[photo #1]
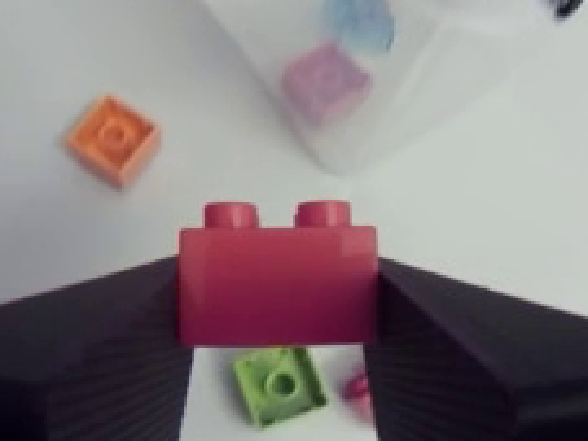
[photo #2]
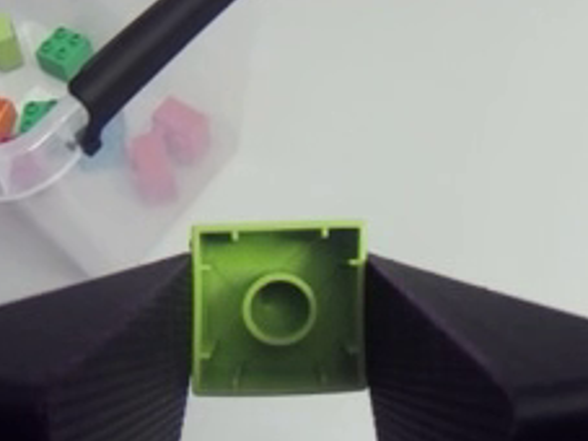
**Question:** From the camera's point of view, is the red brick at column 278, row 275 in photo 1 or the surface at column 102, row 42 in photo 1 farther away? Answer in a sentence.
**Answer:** Comparing how far the surface at column 102, row 42 in photo 1 and the red brick at column 278, row 275 in photo 1 are from the camera, the farther is the surface at column 102, row 42 in photo 1.

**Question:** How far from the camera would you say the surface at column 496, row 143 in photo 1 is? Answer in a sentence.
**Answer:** In camera coordinates, the surface at column 496, row 143 in photo 1 has a depth of 312 mm.

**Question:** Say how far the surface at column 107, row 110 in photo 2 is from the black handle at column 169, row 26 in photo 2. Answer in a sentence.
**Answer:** The estimated distance from the black handle at column 169, row 26 in photo 2 to the surface at column 107, row 110 in photo 2 is 38 mm.

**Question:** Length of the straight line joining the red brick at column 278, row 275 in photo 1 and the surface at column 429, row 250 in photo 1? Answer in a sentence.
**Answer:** The red brick at column 278, row 275 in photo 1 and the surface at column 429, row 250 in photo 1 sit about 201 mm from each other.

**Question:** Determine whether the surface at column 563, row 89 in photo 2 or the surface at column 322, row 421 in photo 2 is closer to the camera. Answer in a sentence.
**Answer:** In the comparison between the surface at column 563, row 89 in photo 2 and the surface at column 322, row 421 in photo 2, the closer to the camera is the surface at column 322, row 421 in photo 2.

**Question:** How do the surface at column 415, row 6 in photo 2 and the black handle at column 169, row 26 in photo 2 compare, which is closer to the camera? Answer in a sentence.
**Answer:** Measured from the camera, the closer of the surface at column 415, row 6 in photo 2 and the black handle at column 169, row 26 in photo 2 is the black handle at column 169, row 26 in photo 2.

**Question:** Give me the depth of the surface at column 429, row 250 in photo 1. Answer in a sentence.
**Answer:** By my estimate, the surface at column 429, row 250 in photo 1 is 285 mm from the camera.

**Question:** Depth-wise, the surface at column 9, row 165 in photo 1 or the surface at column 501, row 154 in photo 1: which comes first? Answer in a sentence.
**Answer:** Between the surface at column 9, row 165 in photo 1 and the surface at column 501, row 154 in photo 1, the one closer to the camera is the surface at column 9, row 165 in photo 1.

